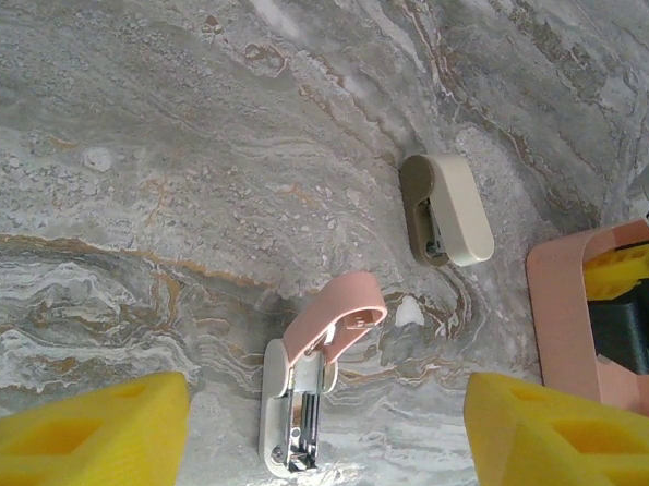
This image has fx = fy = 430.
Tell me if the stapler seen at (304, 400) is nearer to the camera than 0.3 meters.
yes
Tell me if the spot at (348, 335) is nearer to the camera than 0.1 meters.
no
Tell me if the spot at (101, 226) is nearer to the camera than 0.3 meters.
yes
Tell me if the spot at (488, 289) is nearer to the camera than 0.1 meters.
no
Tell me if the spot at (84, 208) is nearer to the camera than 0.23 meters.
yes
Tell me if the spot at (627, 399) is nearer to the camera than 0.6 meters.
yes
